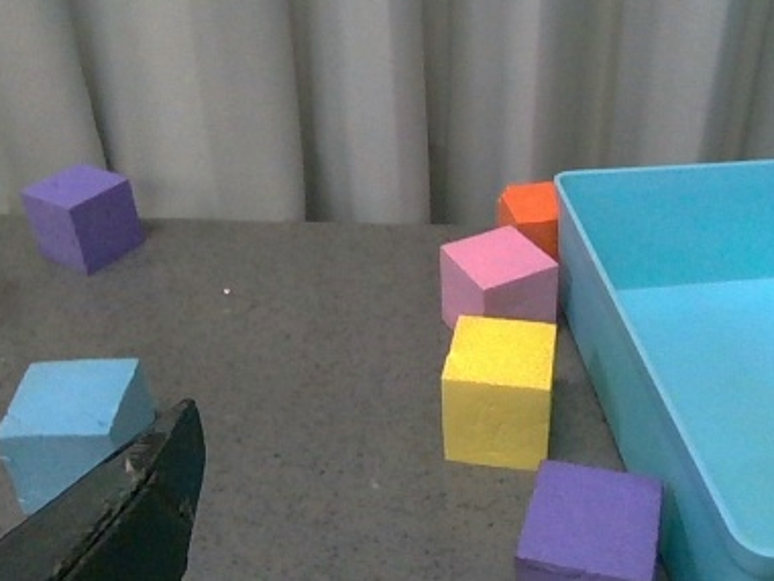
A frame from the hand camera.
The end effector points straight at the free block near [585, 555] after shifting 0.047 m right and 0.216 m down.
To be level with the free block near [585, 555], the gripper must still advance 0.153 m.
